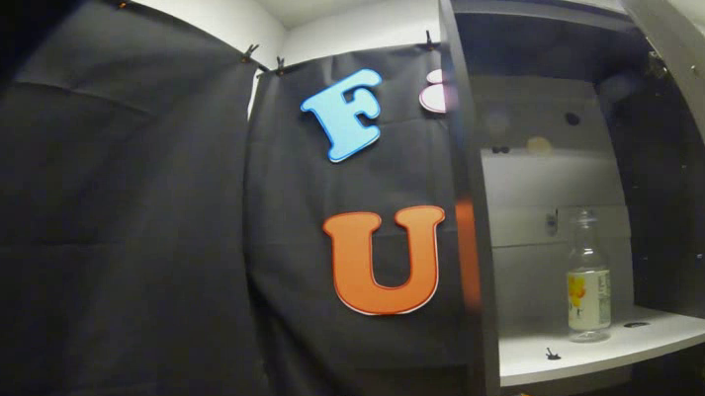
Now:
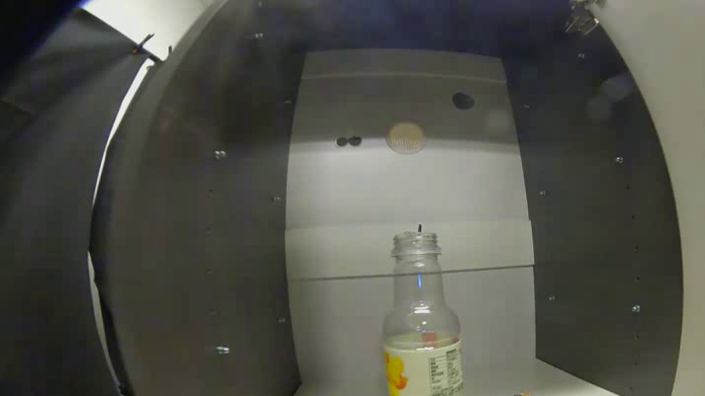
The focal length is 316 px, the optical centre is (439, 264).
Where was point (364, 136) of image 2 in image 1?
[510, 146]
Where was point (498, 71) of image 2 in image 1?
[592, 93]
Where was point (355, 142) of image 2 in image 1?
[505, 151]
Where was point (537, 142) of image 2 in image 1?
[626, 150]
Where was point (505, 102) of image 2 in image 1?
[600, 119]
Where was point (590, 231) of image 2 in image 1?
[667, 211]
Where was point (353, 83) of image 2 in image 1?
[493, 105]
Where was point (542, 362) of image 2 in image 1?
[638, 306]
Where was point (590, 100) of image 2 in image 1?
[663, 126]
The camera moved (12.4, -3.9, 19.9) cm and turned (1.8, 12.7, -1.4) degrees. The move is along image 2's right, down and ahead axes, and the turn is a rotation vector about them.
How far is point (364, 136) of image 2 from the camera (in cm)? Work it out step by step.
Match in image 1: (510, 146)
Lens distortion: too large to triangulate
Estimated depth ≈ 40.7 cm
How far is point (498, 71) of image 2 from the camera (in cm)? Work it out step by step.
Match in image 1: (592, 93)
Lens distortion: too large to triangulate
Estimated depth ≈ 46.8 cm
